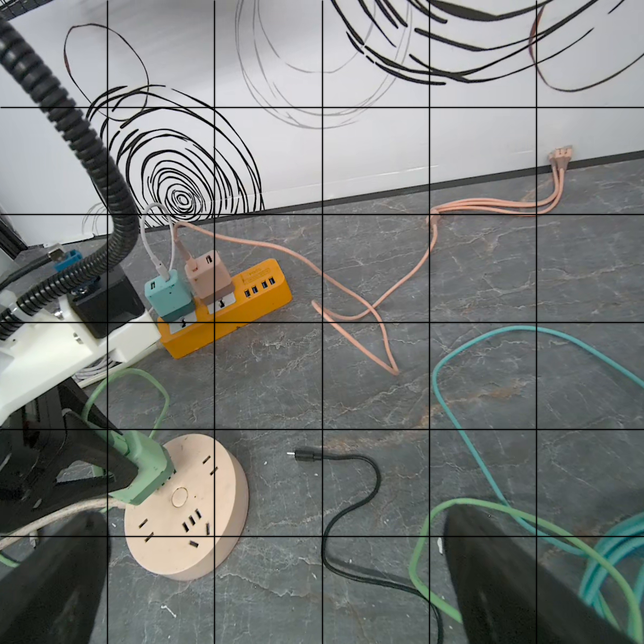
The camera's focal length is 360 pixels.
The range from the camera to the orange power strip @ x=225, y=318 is 16.2 inches.
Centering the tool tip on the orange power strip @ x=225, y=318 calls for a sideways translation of 2.0 inches left.
